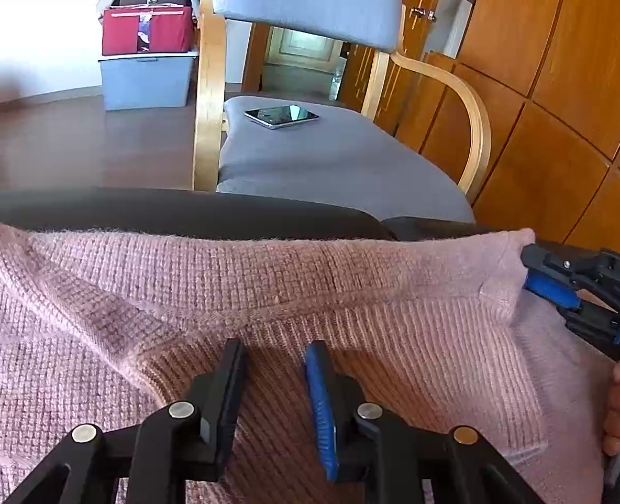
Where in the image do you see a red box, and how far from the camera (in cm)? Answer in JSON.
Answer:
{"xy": [148, 28], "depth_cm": 123.7}

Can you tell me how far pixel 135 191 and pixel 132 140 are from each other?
4.823ft

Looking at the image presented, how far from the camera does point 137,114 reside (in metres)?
1.557

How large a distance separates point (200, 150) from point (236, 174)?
0.209 feet

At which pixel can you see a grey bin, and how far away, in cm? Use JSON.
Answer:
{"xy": [146, 80], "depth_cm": 147.2}

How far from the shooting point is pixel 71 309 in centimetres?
10.0

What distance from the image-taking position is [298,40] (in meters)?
2.823

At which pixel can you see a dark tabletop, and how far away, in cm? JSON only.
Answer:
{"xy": [125, 211], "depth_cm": 17.9}

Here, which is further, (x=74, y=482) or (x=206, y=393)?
(x=206, y=393)

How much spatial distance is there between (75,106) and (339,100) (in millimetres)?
2098

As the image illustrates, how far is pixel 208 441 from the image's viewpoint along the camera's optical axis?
6.4 cm

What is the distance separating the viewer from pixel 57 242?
120 millimetres

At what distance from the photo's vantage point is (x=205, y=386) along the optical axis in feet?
0.281

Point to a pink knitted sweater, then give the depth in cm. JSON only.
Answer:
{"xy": [73, 316], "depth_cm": 9.8}

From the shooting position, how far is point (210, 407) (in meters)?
0.074

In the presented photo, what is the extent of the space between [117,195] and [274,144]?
1.159 ft

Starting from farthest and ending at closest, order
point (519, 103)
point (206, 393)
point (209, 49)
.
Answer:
point (519, 103) > point (209, 49) > point (206, 393)

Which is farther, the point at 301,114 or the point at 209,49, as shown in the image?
the point at 301,114

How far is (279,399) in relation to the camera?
4.25 inches

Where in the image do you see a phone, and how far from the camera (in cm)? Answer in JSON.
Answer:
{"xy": [280, 114], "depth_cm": 60.3}

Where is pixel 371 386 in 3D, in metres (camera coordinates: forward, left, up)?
(0.123, -0.026, -0.055)

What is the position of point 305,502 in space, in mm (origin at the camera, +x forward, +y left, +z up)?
(81, -1, -81)
